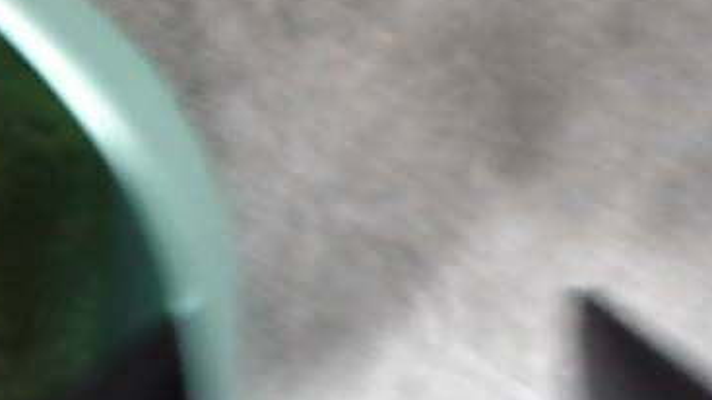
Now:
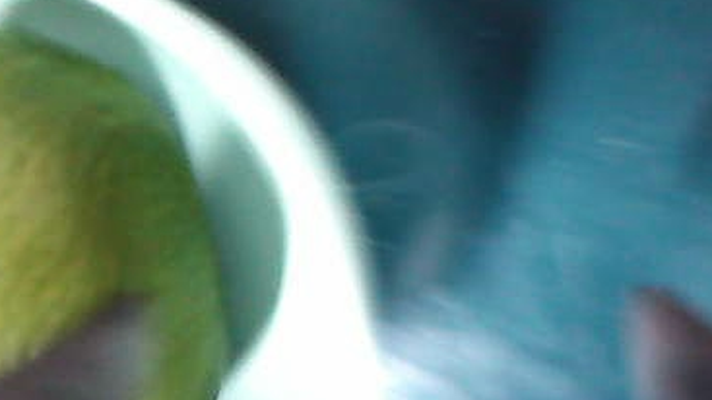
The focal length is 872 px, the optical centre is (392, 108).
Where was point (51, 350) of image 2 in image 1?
on the gripper
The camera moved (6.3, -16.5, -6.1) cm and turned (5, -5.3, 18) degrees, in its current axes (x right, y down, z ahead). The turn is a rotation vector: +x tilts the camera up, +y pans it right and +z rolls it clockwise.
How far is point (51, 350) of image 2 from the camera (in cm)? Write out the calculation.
Match in image 1: it moves with the camera, so can't triangulate
Depth ≈ 10.2 cm
